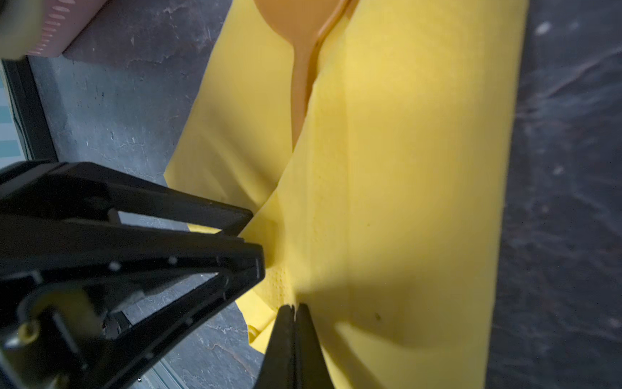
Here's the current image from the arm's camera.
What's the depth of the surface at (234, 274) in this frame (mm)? 95 mm
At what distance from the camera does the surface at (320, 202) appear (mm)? 80 mm
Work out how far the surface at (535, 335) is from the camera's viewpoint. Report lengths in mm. 71 mm
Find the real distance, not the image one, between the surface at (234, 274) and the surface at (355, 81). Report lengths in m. 0.078 m
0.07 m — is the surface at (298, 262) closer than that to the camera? no
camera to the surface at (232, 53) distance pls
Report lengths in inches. 4.1 in
